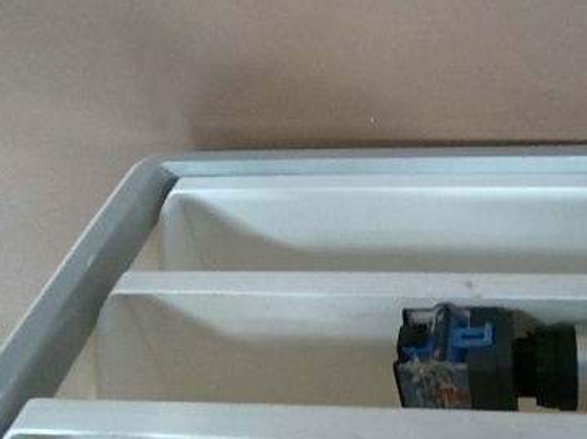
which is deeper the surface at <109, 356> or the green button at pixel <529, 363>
The surface at <109, 356>.
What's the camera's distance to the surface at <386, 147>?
Approximately 0.288 m.
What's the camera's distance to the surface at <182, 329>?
Approximately 0.243 m.
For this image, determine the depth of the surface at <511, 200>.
Approximately 0.261 m.
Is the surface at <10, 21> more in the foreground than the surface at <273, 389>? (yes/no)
No.
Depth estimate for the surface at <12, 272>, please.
Approximately 0.394 m.
